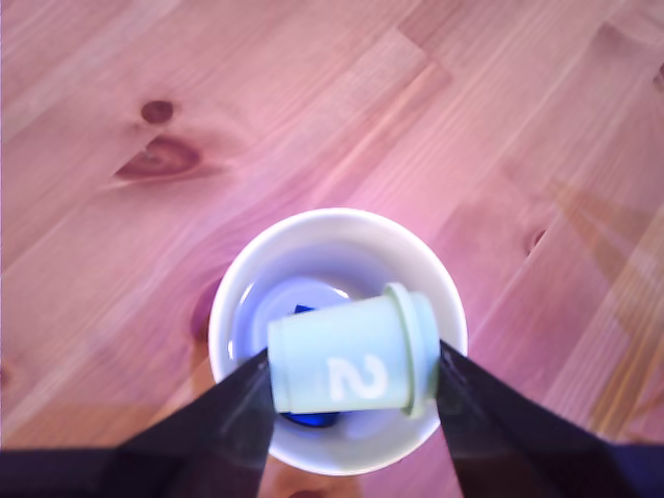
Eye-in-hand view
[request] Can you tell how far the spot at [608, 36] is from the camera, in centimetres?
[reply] Its depth is about 30 cm.
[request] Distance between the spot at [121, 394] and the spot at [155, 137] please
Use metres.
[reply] About 0.12 m, straight-line.
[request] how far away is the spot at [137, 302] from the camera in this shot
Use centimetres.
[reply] That's 22 cm.
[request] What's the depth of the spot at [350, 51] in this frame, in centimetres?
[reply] Depth: 27 cm.
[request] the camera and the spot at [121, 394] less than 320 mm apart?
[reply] yep
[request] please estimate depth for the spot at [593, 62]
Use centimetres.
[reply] Its depth is about 29 cm.
